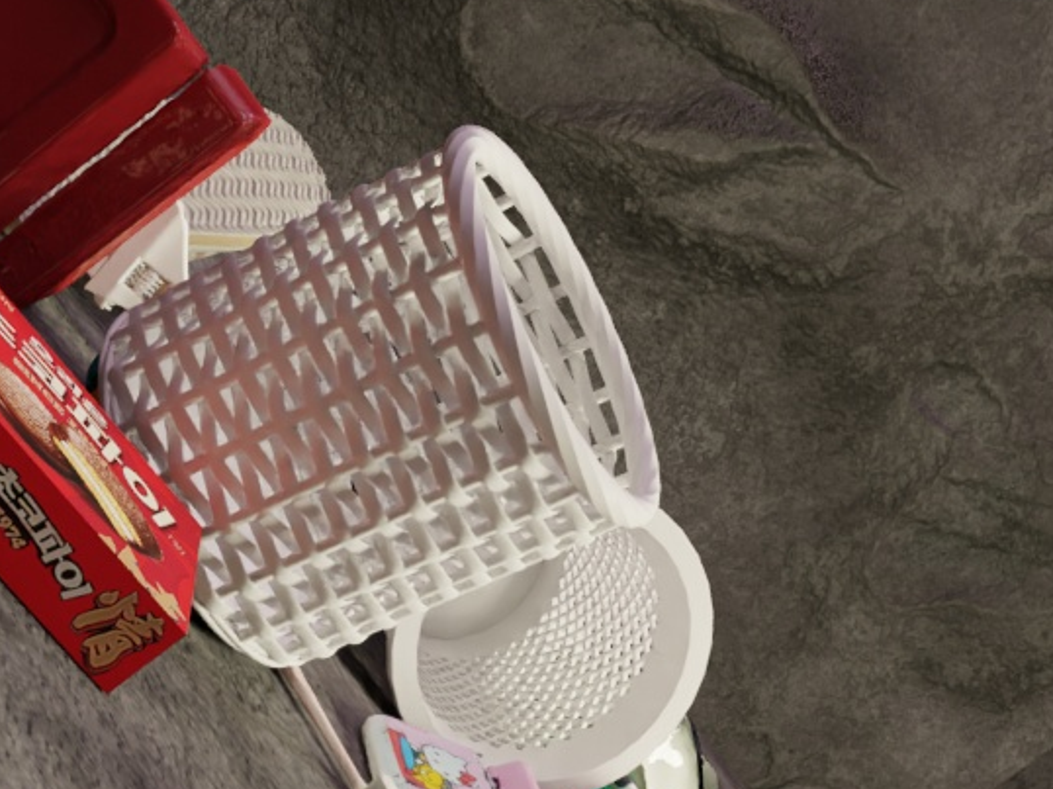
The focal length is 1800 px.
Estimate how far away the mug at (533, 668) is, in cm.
134.1
